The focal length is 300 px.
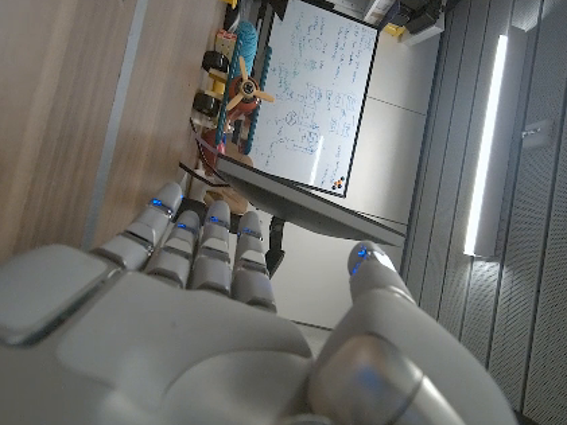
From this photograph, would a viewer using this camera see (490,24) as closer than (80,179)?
No

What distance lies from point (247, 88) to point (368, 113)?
195.7 centimetres

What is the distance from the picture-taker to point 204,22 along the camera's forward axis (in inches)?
17.63

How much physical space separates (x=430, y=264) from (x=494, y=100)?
3.308 feet

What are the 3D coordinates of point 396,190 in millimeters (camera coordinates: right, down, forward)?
(905, -163, 2449)

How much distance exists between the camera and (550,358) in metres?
1.302

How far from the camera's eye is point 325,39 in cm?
209.8

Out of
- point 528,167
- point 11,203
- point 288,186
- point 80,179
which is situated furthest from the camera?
point 528,167

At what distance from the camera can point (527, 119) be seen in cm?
164.3

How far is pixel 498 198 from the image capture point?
1674 mm

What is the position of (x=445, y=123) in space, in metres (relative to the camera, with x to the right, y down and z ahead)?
(1.193, -0.612, 2.281)

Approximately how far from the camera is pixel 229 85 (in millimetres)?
671

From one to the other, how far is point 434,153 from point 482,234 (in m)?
0.841

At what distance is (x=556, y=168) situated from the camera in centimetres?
144.6

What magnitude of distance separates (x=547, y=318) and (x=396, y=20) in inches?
80.40

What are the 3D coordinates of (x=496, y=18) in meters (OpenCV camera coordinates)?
(1.364, -1.156, 2.006)

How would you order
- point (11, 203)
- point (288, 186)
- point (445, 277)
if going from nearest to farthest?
point (11, 203), point (288, 186), point (445, 277)

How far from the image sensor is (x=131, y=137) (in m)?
0.260

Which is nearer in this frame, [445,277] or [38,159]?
[38,159]

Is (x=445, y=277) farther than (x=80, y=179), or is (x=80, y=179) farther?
(x=445, y=277)

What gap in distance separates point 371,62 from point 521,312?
1669 millimetres

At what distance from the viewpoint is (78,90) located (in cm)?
16.4

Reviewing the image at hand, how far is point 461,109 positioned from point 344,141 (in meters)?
0.831
